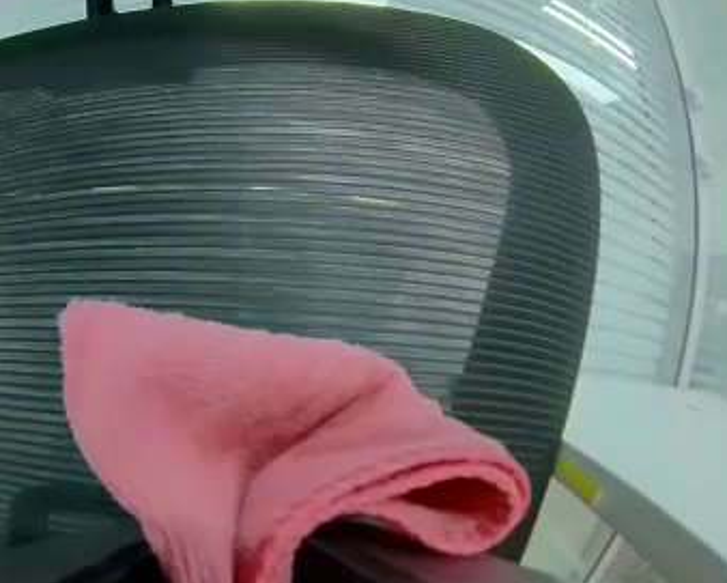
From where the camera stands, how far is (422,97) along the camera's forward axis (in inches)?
6.41

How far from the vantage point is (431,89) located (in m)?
0.17

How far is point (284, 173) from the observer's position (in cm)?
14.0

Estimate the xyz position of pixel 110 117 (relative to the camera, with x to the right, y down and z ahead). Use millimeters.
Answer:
(-111, -91, 118)

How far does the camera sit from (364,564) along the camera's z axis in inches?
2.41

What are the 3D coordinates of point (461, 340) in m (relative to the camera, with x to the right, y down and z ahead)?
(0.045, 0.021, 0.153)

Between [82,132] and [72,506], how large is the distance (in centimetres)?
17.6

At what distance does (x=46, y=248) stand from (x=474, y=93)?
8.81 inches

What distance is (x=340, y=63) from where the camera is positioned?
0.15 meters

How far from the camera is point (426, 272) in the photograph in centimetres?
15.4

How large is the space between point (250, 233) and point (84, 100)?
11.4 cm

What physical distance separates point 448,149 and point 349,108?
5.0 centimetres

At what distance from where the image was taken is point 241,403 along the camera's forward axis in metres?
0.08

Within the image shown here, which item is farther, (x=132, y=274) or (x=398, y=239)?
(x=398, y=239)

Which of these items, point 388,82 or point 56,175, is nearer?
point 56,175

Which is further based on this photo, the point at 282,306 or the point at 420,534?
the point at 282,306

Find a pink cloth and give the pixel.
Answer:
[269,457]

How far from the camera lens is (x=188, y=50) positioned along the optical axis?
0.14 m
